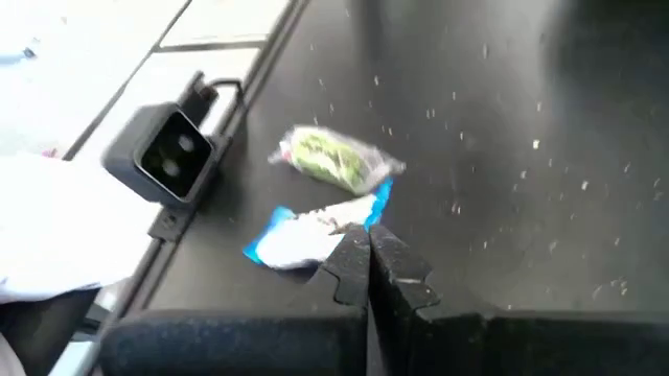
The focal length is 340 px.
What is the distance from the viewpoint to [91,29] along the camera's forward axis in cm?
229.6

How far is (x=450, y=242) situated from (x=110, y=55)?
245.7cm

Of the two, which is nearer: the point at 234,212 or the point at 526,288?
the point at 526,288

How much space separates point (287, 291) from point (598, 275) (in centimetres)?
13.3

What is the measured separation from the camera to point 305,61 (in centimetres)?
26.4

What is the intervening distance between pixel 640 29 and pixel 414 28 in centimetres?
13.4

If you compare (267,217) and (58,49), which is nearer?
(267,217)

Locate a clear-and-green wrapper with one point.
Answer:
(335, 157)

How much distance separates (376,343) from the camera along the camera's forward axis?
0.469 feet

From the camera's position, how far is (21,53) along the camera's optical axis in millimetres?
2211

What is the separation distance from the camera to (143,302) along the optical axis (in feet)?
0.595

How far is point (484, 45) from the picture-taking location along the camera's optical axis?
224 mm

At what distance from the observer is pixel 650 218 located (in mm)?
142

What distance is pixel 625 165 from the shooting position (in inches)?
6.19

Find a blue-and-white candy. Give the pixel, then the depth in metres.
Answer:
(303, 239), 0.163 metres

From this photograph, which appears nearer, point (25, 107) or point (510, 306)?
point (510, 306)

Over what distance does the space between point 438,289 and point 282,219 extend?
124 millimetres

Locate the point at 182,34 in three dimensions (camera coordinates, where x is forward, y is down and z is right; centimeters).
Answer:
(193.6, -87.1, -87.8)

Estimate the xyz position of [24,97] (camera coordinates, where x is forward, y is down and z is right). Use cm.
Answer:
(198.6, -52.4, -183.1)
